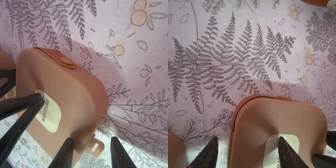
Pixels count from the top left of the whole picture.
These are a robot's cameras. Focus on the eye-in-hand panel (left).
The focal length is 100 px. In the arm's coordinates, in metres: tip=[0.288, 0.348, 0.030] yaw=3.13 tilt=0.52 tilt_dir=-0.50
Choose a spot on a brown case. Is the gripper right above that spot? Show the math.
Brown case: pixel (74, 92)
Spot straight below the gripper: (100, 131)
Offset right in the picture ≈ -0.013 m
Offset up in the picture ≈ 0.049 m
Picture right, in the arm's axes = (cos(yaw), sin(yaw)) = (cos(3.13), sin(3.13)) = (-1.000, 0.012)
Picture up, in the arm's axes = (-sin(yaw), cos(yaw)) = (-0.012, -1.000)
Move = offset right · picture right + offset up · picture up = -0.013 · (-1.000, 0.012) + 0.049 · (-0.012, -1.000) = (0.012, -0.049) m
New position = tip + move = (0.288, 0.348) + (0.012, -0.049) = (0.300, 0.299) m
Length of the move = √(0.012² + (-0.049)²) = 0.050 m
Lined up (within 0.02 m)? 0.050 ≥ 0.02, so no
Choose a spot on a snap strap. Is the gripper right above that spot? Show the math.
Snap strap: pixel (67, 64)
Spot straight below the gripper: (100, 131)
Offset right in the picture ≈ -0.027 m
Offset up in the picture ≈ 0.069 m
Picture right, in the arm's axes = (cos(yaw), sin(yaw)) = (cos(3.13), sin(3.13)) = (-1.000, 0.012)
Picture up, in the arm's axes = (-sin(yaw), cos(yaw)) = (-0.012, -1.000)
Move = offset right · picture right + offset up · picture up = -0.027 · (-1.000, 0.012) + 0.069 · (-0.012, -1.000) = (0.026, -0.069) m
New position = tip + move = (0.288, 0.348) + (0.026, -0.069) = (0.314, 0.279) m
Length of the move = √(0.026² + (-0.069)²) = 0.074 m
Lined up (within 0.02 m)? 0.074 ≥ 0.02, so no
